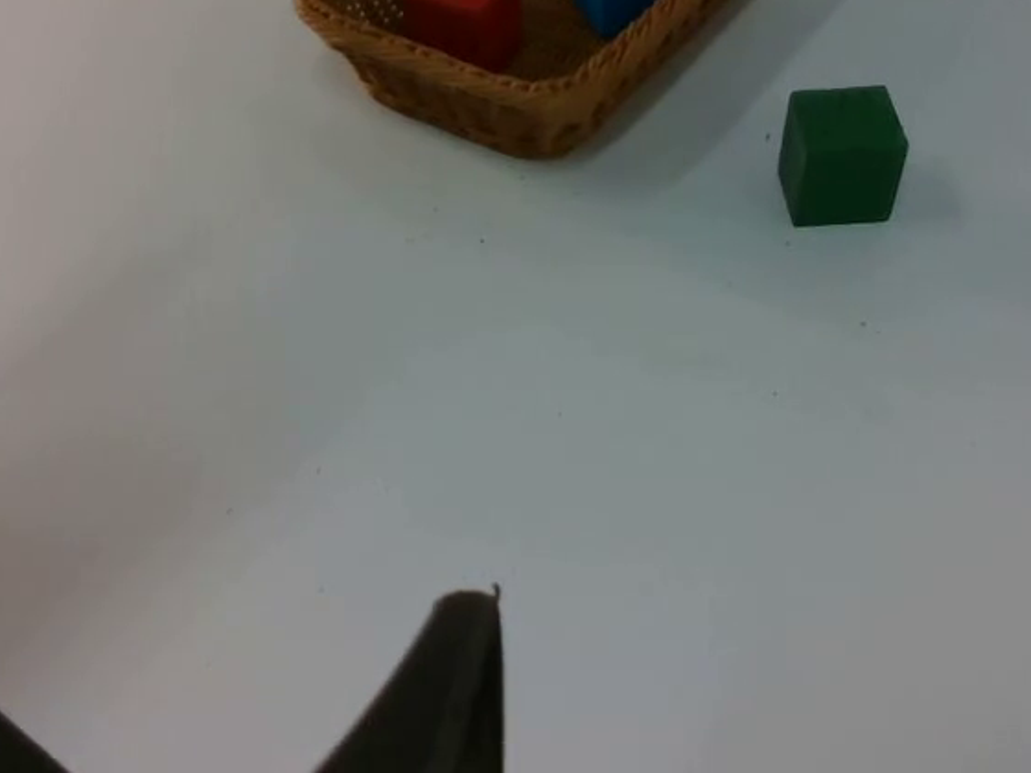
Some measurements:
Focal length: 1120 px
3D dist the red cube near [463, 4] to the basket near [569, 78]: 9.8 centimetres
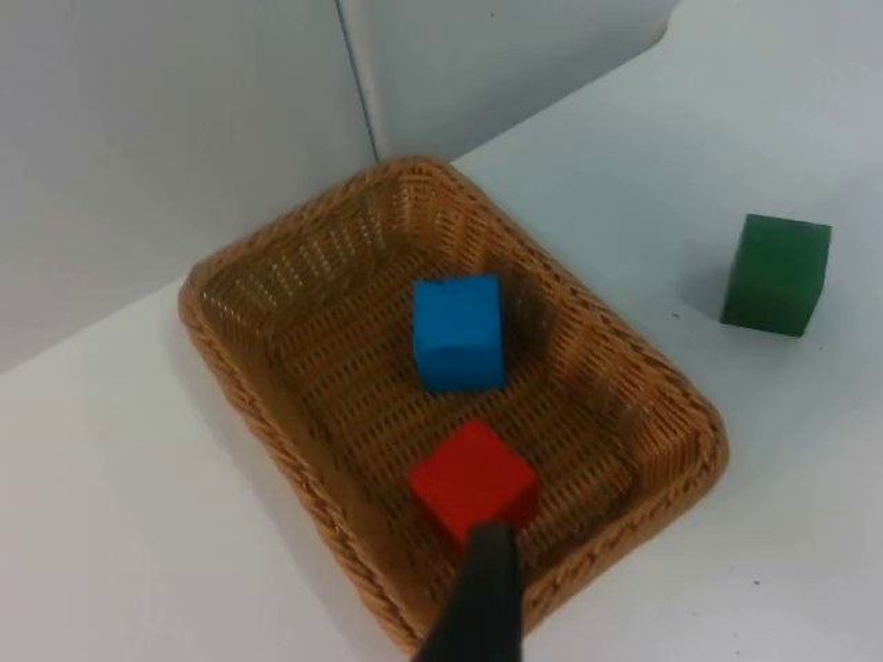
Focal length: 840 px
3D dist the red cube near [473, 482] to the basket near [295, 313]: 19.6 centimetres
